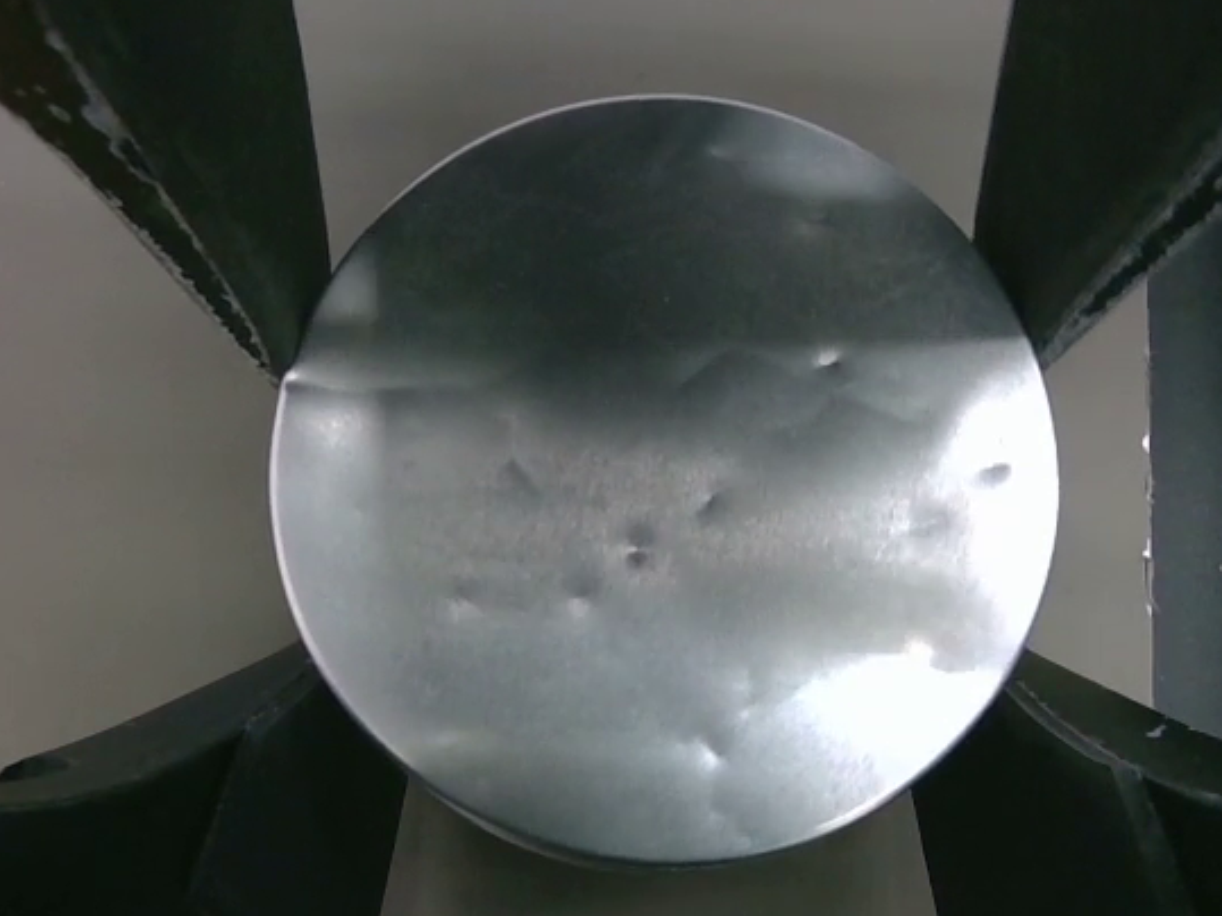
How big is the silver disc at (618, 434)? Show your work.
Physical size ≈ 8.1 cm
Endpoints: (391, 207), (939, 755)
Size in pixels = √((939 - 391)² + (755 - 207)²) = 775 px
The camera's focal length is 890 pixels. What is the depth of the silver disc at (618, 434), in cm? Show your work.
Depth = focal length · physical size / size in pixels = 890 · 8.1 / 775 = 9.3 cm
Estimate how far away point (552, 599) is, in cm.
8.7
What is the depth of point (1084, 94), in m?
0.085
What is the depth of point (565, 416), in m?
0.091
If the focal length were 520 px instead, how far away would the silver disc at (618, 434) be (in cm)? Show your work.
Depth = focal length · physical size / size in pixels = 520 · 8.1 / 775 = 5.4 cm
